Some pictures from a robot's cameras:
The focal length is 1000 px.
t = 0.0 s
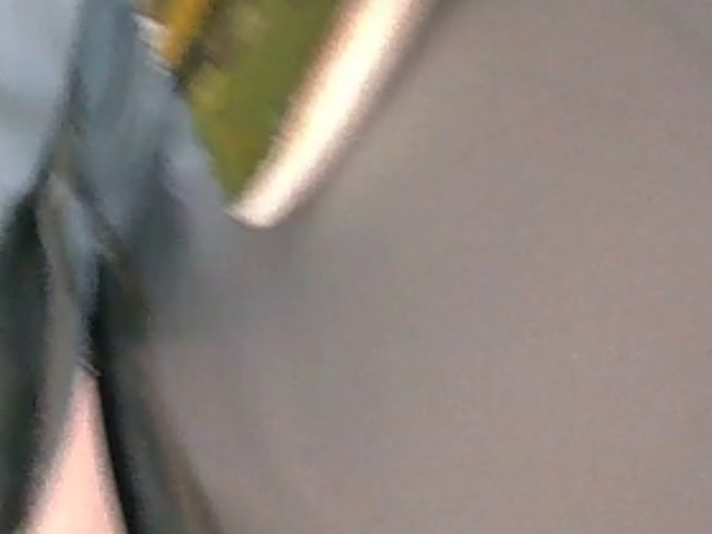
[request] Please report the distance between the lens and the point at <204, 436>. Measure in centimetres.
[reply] About 31.5 centimetres.
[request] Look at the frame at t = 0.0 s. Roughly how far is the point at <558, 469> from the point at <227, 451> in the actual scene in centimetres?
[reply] ~12.5 centimetres
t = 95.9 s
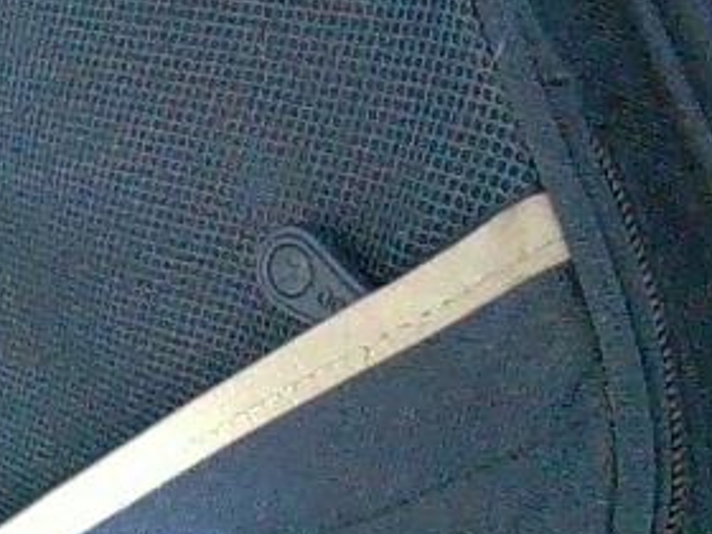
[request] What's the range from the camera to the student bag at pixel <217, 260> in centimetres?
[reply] I'd estimate 16.2 centimetres.
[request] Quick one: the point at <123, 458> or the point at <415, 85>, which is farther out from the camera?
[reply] The farther one is the point at <123, 458>.
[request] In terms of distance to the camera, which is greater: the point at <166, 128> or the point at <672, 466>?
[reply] It would be the point at <166, 128>.
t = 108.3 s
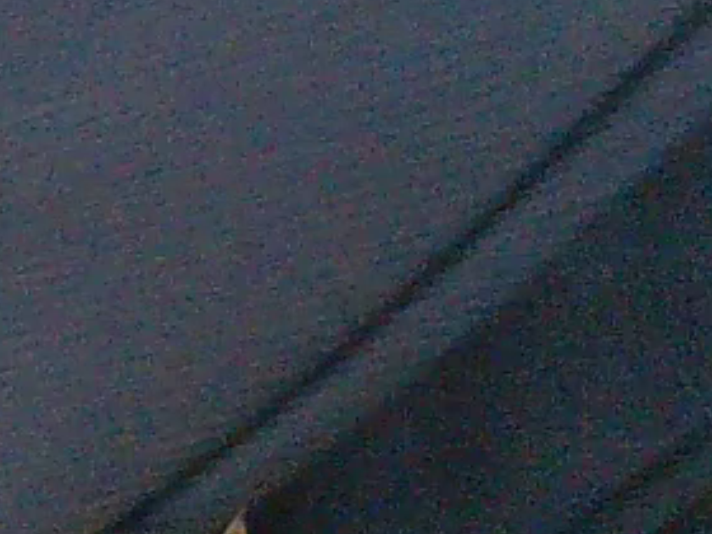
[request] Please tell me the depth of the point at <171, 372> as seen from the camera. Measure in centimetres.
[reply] The point at <171, 372> sits about 6.3 centimetres away.
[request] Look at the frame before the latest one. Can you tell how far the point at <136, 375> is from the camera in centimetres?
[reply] Roughly 17.2 centimetres.
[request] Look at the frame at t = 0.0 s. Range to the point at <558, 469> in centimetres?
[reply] Roughly 21.3 centimetres from the viewpoint.
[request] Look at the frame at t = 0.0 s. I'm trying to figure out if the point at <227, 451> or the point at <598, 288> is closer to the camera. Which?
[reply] The point at <598, 288>, I think.
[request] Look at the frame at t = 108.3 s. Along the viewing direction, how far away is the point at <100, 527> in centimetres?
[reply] It's 6.6 centimetres away.
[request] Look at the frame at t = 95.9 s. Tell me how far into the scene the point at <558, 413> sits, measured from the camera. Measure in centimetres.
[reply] Estimated at 13.4 centimetres.
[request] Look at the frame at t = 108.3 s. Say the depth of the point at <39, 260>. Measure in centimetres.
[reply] The depth is 6.1 centimetres.
